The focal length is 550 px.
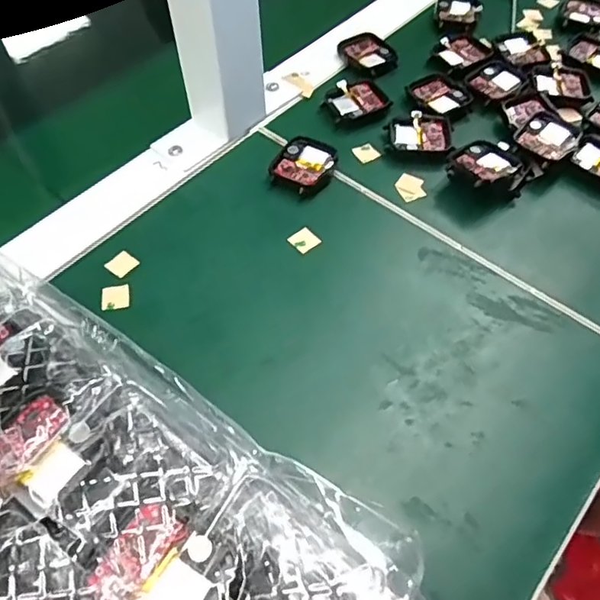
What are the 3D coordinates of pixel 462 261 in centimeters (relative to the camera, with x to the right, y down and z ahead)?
(9.8, -2.3, 33.5)

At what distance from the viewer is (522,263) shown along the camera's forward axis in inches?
13.17

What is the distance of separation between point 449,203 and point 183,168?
181mm

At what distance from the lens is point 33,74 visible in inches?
29.94

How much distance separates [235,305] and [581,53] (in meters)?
0.35

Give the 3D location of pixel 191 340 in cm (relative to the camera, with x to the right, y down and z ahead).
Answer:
(-6.1, 2.3, 31.1)

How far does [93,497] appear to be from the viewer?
0.17 m

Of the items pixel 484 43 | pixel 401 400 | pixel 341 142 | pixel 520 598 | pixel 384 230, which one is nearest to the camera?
pixel 520 598

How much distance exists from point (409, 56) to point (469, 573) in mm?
375

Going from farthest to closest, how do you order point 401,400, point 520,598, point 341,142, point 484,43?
1. point 484,43
2. point 341,142
3. point 401,400
4. point 520,598

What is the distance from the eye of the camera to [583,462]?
0.890 feet

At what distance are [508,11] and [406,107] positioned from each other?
17.0cm

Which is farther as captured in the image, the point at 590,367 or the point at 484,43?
the point at 484,43

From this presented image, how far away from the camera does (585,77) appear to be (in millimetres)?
421

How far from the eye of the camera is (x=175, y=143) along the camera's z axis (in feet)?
1.28

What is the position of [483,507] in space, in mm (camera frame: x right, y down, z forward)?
(85, 96, 257)

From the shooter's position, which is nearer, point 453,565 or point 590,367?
point 453,565

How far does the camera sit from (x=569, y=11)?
0.48m

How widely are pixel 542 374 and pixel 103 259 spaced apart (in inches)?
10.27

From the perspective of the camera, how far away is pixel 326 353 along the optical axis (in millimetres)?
304

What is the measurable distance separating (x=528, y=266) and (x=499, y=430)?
0.11 m

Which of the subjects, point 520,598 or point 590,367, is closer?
point 520,598

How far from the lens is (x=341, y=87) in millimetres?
413
